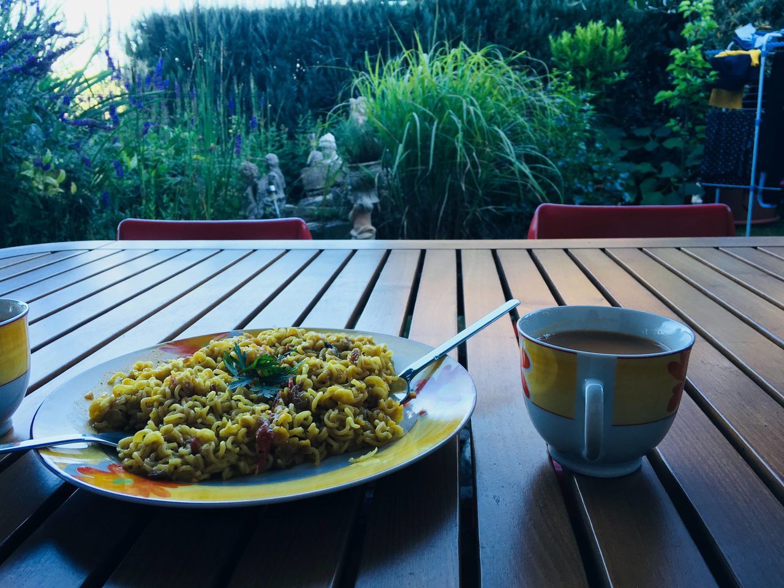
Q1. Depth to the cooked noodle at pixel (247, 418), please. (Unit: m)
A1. 0.488 m

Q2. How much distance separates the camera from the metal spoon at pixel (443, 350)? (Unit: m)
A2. 0.535 m

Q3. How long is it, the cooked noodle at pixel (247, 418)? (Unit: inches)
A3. 6.4 in

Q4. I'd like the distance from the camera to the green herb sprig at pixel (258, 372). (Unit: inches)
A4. 20.2 in

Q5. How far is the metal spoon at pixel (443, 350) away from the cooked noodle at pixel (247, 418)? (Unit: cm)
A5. 12.1 cm

